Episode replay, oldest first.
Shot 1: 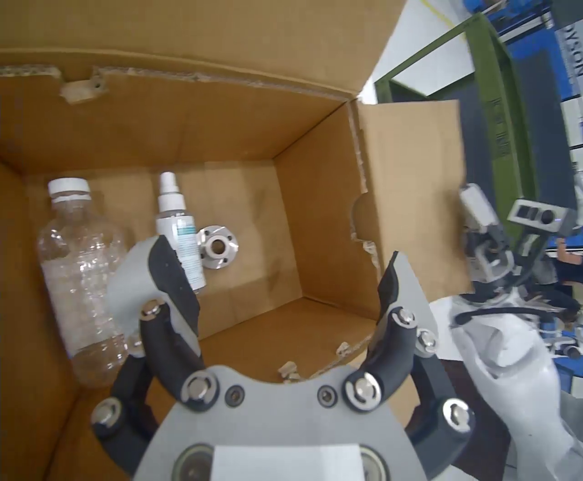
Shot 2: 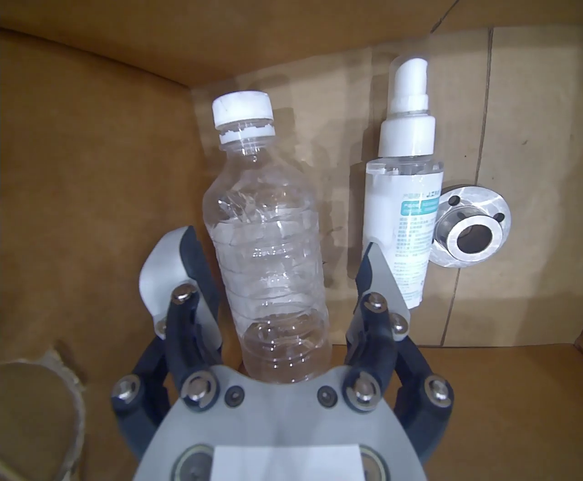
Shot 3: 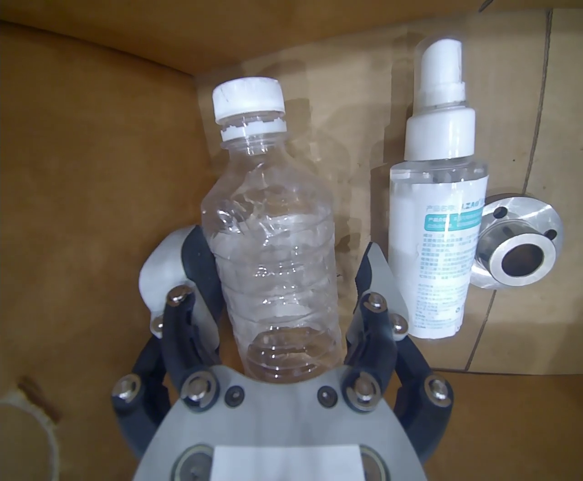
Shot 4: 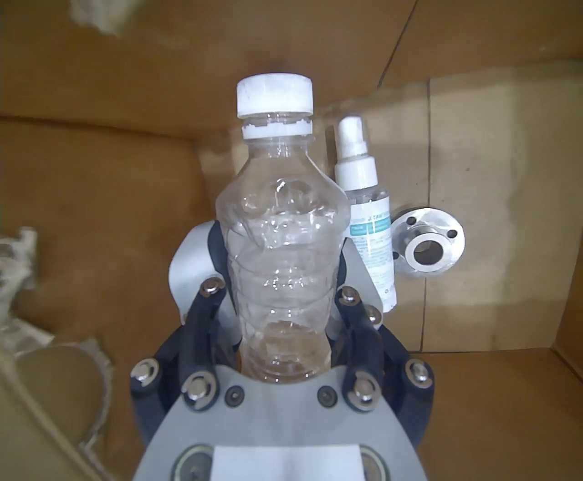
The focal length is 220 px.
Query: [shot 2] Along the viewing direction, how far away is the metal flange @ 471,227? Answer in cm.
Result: I'd estimate 12.9 cm.
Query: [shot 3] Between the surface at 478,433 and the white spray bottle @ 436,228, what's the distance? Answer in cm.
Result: About 12.4 cm.
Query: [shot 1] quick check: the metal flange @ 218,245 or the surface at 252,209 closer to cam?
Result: The closer one is the metal flange @ 218,245.
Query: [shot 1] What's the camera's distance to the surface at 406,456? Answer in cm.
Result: Estimated at 4.6 cm.
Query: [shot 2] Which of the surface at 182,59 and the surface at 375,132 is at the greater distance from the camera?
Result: The surface at 375,132, it's more distant.
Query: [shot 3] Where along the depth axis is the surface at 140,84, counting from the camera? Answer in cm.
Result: Estimated at 9.9 cm.
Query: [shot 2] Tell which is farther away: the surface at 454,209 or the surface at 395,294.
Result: The surface at 454,209 is further.
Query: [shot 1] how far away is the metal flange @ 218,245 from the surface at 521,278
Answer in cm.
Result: roughly 38.5 cm
